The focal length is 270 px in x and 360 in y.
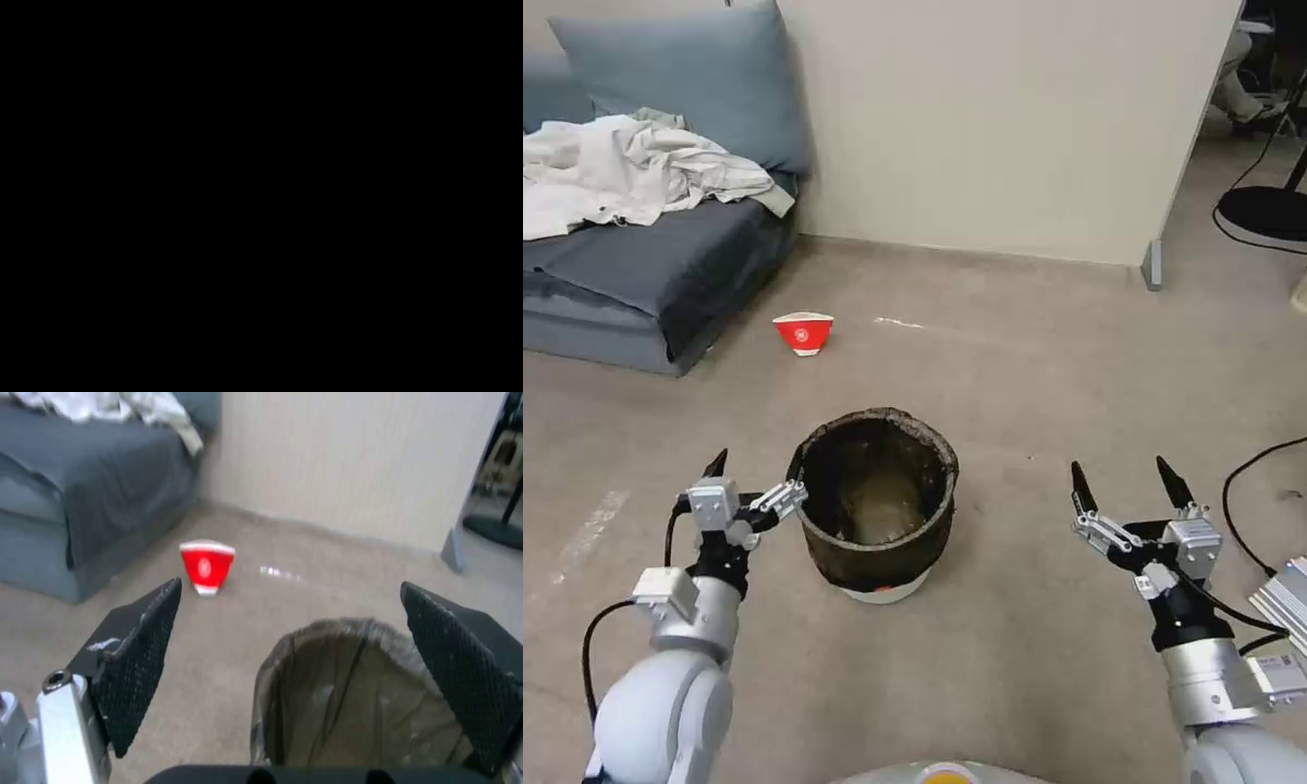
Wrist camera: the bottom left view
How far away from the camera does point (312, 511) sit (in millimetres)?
1291

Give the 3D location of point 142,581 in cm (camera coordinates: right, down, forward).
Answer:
(-34.9, -1.8, 79.1)

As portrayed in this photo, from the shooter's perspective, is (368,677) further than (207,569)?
No

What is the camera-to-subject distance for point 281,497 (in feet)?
4.213

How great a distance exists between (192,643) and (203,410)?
78.5cm

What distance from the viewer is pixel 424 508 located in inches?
48.18

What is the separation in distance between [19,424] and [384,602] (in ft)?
3.541

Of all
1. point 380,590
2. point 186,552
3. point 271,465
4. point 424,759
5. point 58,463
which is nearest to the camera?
point 424,759

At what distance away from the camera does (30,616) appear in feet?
2.033

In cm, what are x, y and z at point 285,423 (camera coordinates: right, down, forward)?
(10.5, -54.2, 116.2)

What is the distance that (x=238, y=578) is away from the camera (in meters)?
0.887

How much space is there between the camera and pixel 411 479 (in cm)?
118.5

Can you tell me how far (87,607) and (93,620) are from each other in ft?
0.148

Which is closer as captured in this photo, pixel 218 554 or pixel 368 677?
pixel 368 677

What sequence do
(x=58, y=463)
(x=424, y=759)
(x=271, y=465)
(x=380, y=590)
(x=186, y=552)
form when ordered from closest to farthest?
(x=424, y=759) → (x=58, y=463) → (x=186, y=552) → (x=380, y=590) → (x=271, y=465)

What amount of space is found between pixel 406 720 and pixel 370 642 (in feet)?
0.279

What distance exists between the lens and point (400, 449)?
1.146 meters

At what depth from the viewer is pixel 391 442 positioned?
114.1 cm

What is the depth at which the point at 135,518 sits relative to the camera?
2.550ft

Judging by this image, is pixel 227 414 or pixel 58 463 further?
pixel 227 414

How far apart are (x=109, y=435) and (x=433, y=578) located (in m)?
1.220

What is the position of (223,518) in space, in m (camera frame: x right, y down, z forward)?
(-0.172, -0.244, 1.225)

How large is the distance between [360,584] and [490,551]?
1014 millimetres
